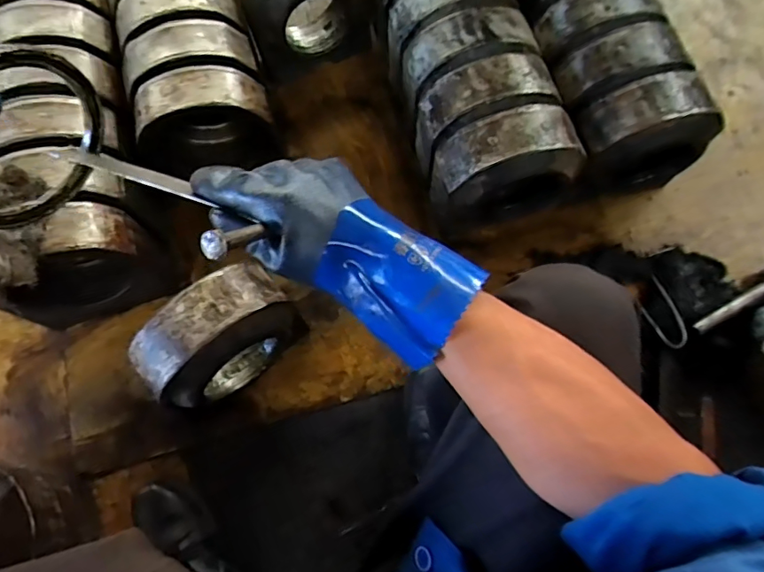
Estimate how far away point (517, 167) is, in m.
0.746
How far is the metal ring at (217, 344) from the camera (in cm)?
72.3
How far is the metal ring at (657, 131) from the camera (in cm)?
81.0
